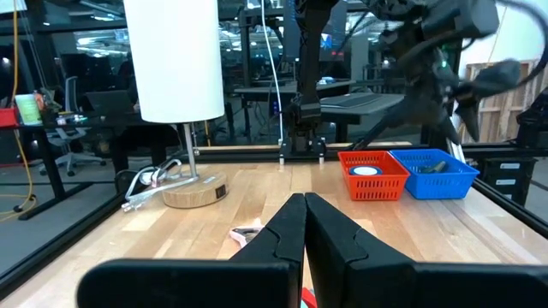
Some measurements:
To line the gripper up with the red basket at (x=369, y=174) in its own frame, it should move 16.3 cm to the right and 15.4 cm down.
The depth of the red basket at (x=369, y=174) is 52.0 cm.
